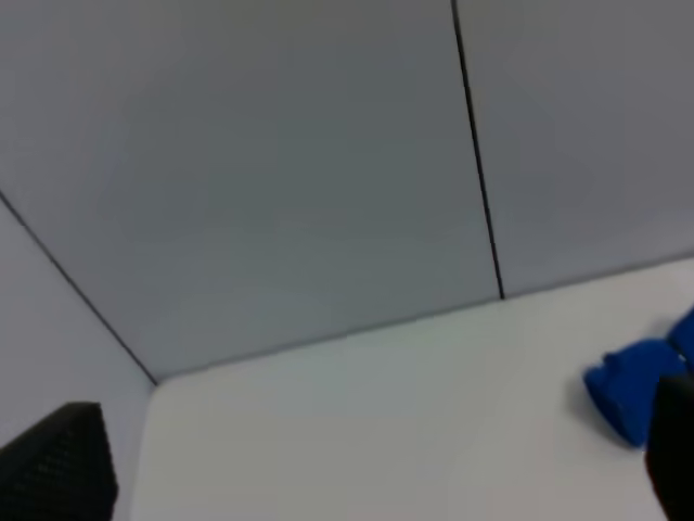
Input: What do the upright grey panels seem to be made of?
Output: They look like smooth painted board or metal, though it is hard to be certain.
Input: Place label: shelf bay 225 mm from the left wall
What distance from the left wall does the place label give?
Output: 225 mm
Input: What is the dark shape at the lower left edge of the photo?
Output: It is most likely one of the gripper's own fingers.
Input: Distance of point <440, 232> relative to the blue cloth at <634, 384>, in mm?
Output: 217
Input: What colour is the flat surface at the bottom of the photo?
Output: White
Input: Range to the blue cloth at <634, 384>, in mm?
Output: 546
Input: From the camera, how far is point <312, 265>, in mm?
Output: 653
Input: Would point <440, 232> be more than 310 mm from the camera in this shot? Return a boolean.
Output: True
